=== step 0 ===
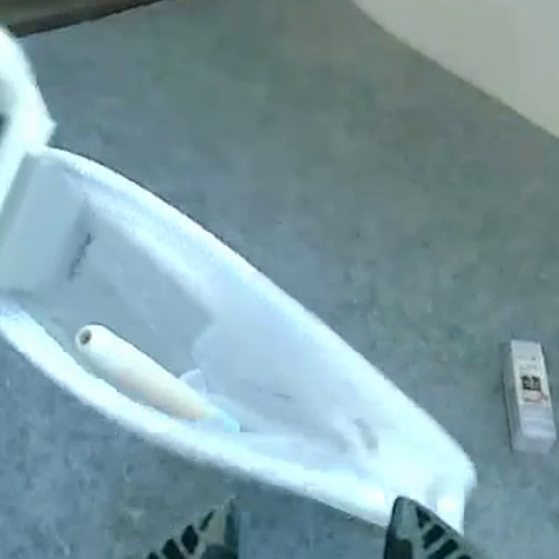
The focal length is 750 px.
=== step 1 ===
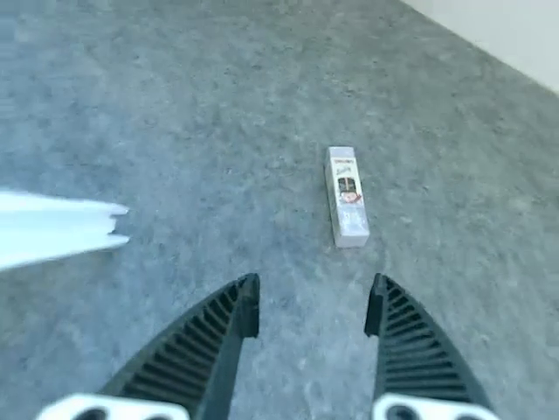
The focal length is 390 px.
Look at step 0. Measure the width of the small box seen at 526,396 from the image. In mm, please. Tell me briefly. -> Roughly 20mm.
